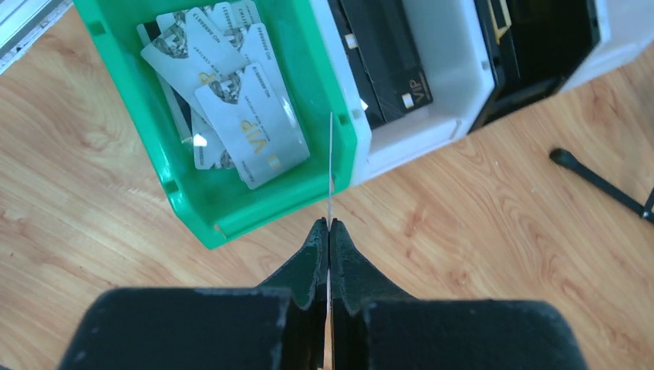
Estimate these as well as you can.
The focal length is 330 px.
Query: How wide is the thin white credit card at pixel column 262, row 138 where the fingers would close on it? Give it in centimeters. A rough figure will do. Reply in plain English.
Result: The true width of the thin white credit card at pixel column 262, row 138 is 5cm.
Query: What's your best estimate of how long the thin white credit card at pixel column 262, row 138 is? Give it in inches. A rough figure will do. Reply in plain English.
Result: Physically, the thin white credit card at pixel column 262, row 138 is about 3in in length.
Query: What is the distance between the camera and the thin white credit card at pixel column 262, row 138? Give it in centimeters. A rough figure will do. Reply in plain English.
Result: The distance between the lens and the thin white credit card at pixel column 262, row 138 is 26cm.
